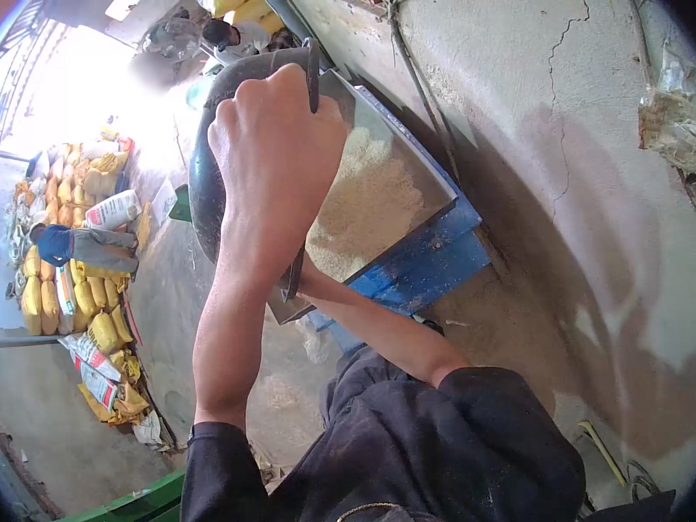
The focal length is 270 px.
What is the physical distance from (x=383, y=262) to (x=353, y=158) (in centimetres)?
30.3

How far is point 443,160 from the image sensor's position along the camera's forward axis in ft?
3.74

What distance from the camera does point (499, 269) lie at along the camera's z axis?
1302 mm

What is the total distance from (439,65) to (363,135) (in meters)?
0.36

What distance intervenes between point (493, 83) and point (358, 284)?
67.2 cm

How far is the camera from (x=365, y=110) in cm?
58.8

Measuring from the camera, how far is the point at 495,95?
49.8 cm

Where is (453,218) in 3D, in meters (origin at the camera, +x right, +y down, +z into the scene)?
(0.293, -0.118, 0.692)

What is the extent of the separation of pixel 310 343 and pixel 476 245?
4.300ft

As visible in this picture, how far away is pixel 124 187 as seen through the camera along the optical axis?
267.5cm

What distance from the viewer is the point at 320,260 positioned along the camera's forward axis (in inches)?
23.11

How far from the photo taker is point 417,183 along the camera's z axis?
57.2cm

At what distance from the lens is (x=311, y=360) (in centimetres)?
167.1

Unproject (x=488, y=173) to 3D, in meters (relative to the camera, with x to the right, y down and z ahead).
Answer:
(0.570, -0.356, 0.931)

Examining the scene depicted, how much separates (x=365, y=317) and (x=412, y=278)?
364 millimetres

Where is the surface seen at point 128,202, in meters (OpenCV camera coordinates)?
(-2.802, -0.766, 2.490)

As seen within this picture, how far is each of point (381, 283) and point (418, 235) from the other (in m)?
0.17

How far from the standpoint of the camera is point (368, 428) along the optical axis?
29.0cm
